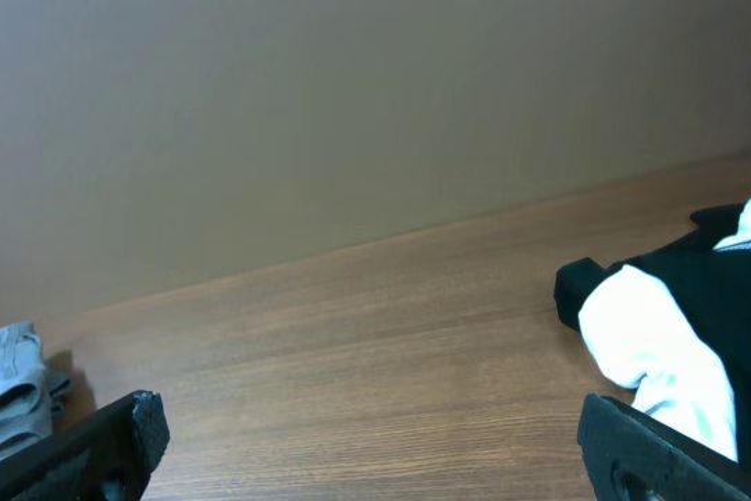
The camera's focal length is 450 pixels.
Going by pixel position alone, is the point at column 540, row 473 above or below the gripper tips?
In the shot, the point at column 540, row 473 is below the gripper tips.
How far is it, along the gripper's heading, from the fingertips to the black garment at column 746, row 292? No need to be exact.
Looks like 20 cm.
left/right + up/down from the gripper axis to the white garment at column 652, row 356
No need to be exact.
Aligning the claw with the white garment at column 652, row 356 in the end effector's frame takes 17 cm to the right and 10 cm down.
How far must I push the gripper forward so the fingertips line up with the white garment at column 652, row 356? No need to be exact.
Approximately 15 cm.
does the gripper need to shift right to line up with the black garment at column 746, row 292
yes
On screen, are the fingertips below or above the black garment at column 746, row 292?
The fingertips appear below the black garment at column 746, row 292 in the 2D image.
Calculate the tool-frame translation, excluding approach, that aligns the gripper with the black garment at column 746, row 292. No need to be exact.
In the gripper frame, pointing the fingers straight at the black garment at column 746, row 292 calls for a shift of 26 cm to the right and 8 cm down.
